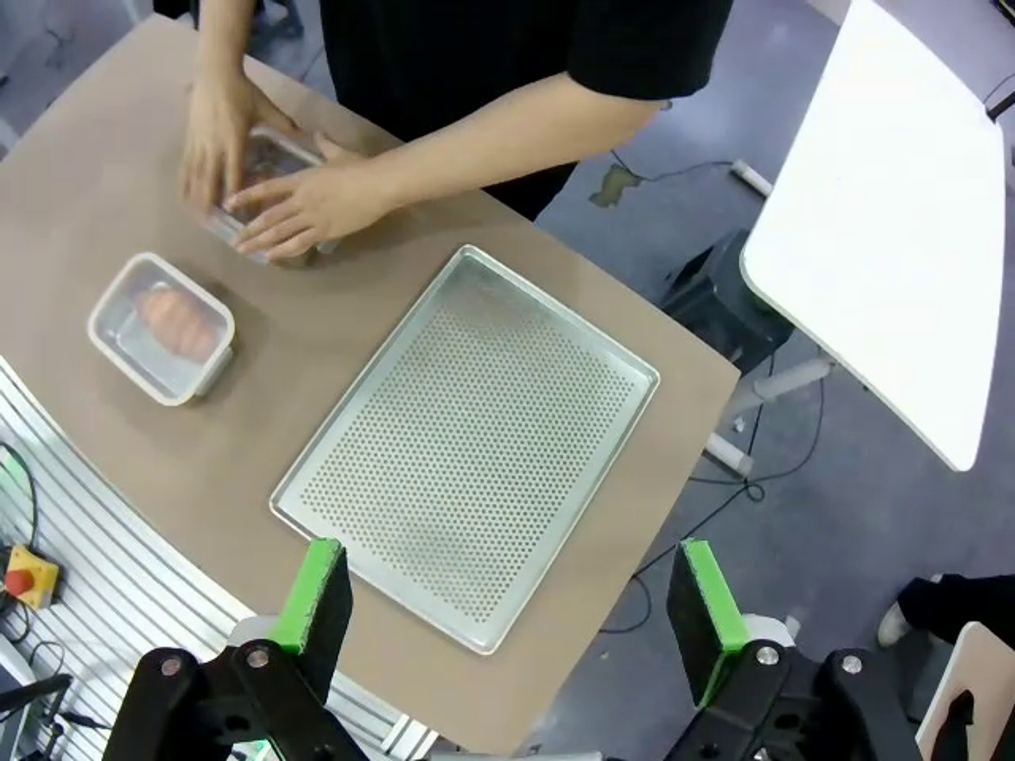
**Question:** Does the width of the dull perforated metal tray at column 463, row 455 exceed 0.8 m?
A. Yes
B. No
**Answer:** B. No

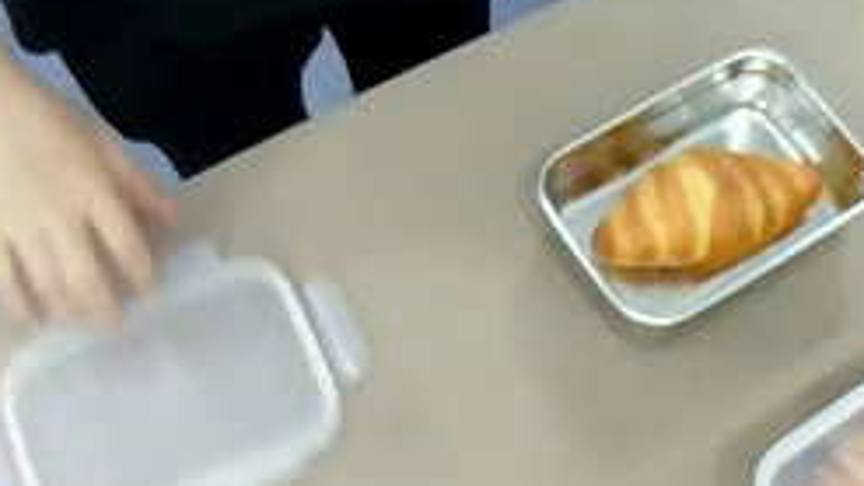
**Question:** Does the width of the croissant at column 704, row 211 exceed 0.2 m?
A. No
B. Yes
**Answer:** A. No

